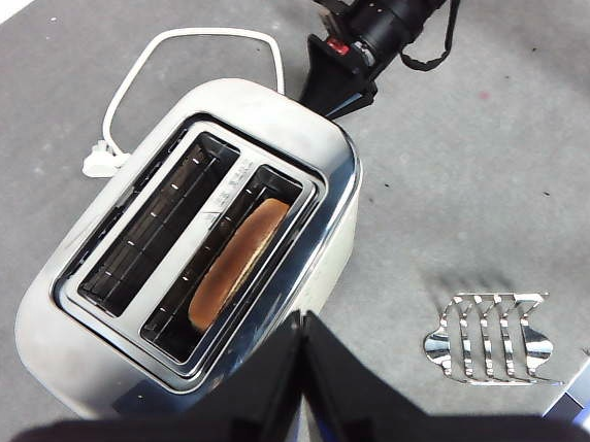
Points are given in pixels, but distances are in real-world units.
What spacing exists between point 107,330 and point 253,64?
0.394 m

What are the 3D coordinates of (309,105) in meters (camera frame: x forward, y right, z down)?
(0.466, 0.015, -0.114)

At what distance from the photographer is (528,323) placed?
451mm

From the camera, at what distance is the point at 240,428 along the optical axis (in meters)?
0.061

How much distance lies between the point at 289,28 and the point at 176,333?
0.436m

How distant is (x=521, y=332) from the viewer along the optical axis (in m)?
0.448

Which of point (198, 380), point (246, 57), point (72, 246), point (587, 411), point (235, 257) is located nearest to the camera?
point (198, 380)

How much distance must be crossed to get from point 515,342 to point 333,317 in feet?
0.571

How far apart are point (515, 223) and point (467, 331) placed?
12.7 centimetres

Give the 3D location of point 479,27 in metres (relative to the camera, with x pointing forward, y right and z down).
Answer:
(0.577, 0.225, -0.237)

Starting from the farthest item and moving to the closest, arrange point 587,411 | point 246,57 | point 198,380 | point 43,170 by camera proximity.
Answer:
point 246,57, point 43,170, point 587,411, point 198,380

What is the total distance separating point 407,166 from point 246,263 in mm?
285

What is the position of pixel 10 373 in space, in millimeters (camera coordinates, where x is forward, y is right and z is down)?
(470, -283, 153)

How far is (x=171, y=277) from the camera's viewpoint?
311mm

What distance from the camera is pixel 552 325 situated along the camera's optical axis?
1.473ft

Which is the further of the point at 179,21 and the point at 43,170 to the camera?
the point at 179,21

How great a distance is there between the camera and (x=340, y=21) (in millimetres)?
432

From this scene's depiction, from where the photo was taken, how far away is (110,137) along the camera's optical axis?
0.557 metres

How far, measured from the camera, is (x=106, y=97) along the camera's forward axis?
1.906ft

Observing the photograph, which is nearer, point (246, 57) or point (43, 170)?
point (43, 170)

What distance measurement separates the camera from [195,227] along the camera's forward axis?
0.318 meters
